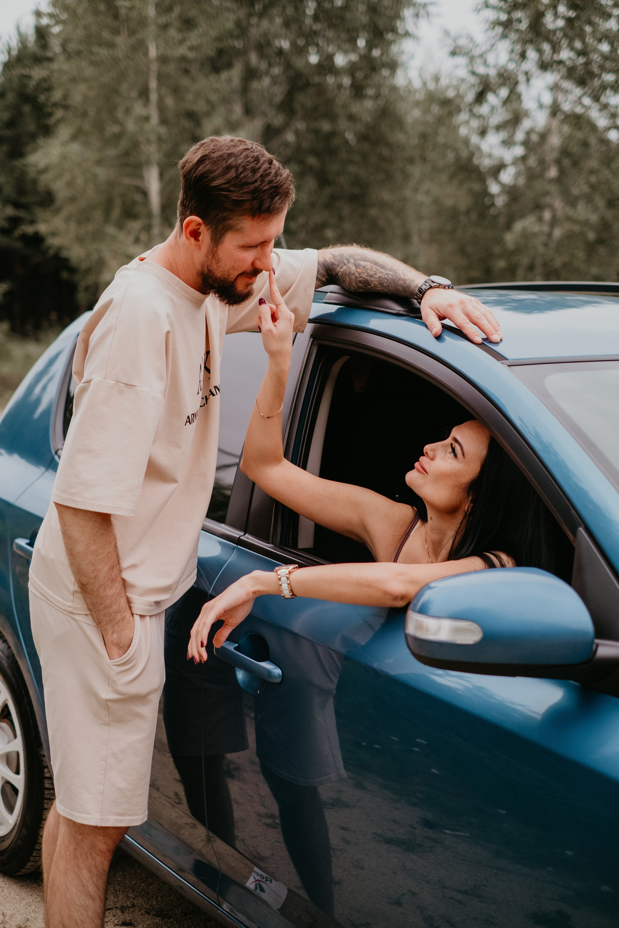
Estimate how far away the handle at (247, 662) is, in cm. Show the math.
Edges: (213, 646), (280, 681)
Real span ≈ 13.3 cm
Span in pixels = sqrt((280 - 213)^2 + (681 - 646)^2) = 76 px
Focal length ≈ 1370 px
Distance from the camera = focal length * real span / span in pixels = 1370 * 13.3 / 76 = 239.8 cm
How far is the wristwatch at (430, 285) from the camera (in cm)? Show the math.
Edges: (414, 298), (449, 281)
Real span ≈ 6.8 cm
Span in pixels = sqrt((449 - 414)^2 + (298 - 281)^2) = 39 px
Distance from the camera = focal length * real span / span in pixels = 1370 * 6.8 / 39 = 238.9 cm
